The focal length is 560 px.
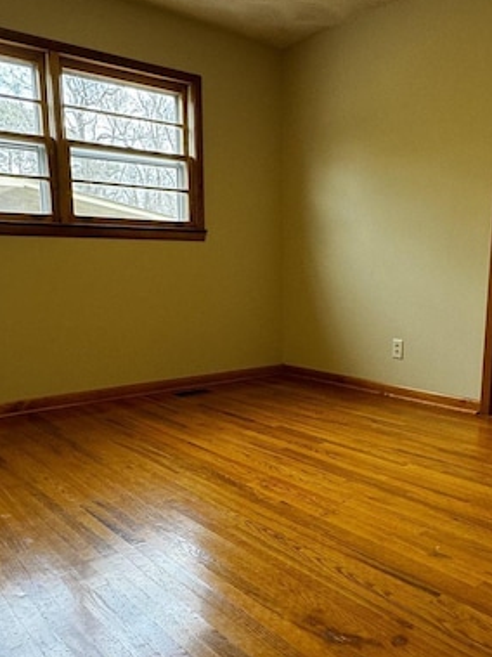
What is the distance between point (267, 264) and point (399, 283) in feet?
3.79

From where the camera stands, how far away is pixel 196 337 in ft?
13.3

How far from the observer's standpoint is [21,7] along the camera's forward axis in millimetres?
3293

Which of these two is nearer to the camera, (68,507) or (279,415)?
(68,507)

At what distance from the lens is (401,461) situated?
2382 millimetres

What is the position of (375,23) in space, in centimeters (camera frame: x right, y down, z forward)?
(83, -186, 374)

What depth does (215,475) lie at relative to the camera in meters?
2.26

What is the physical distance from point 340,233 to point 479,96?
1.21 metres

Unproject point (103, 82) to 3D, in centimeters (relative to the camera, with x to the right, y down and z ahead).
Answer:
(-85, -144, 365)

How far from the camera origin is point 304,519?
5.95 ft

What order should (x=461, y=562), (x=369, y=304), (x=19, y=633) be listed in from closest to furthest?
1. (x=19, y=633)
2. (x=461, y=562)
3. (x=369, y=304)

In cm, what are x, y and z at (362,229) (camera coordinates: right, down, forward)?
(81, -63, 388)

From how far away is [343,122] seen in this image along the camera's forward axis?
3.97 m

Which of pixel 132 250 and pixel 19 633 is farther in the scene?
pixel 132 250

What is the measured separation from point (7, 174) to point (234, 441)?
1.95m

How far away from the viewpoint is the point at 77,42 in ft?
11.4

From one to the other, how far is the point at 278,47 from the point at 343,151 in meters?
1.02

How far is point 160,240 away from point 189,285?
37cm

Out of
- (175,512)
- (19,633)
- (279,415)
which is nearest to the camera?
(19,633)

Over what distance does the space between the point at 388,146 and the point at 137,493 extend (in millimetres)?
2727

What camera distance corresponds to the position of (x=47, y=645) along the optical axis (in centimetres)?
121

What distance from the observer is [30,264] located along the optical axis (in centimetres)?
333

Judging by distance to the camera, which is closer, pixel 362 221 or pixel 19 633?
pixel 19 633
